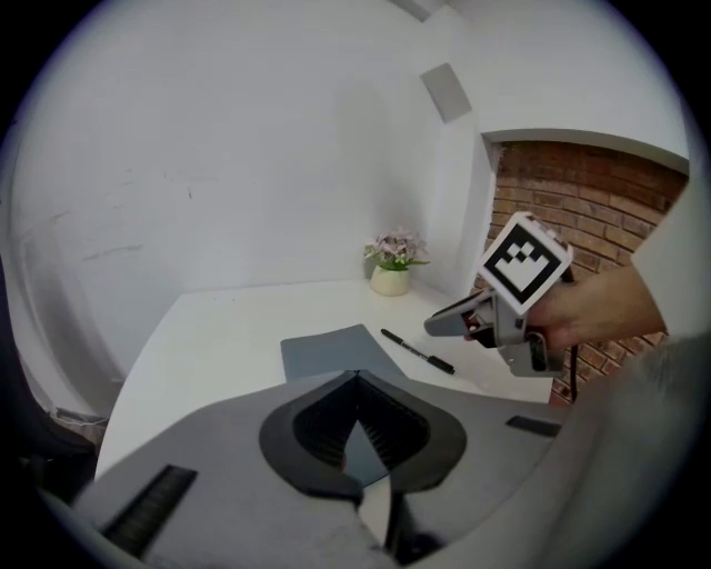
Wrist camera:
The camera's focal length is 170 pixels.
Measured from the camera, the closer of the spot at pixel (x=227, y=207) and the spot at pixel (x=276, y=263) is the spot at pixel (x=227, y=207).
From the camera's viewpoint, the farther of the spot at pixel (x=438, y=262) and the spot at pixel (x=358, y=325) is the spot at pixel (x=438, y=262).
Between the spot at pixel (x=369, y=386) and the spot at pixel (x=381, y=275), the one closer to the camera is the spot at pixel (x=369, y=386).
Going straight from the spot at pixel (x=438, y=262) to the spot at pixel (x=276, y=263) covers 0.650 m.
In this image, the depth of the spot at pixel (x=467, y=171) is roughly 0.524 m.
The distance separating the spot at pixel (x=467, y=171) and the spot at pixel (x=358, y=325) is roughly 0.718 m.
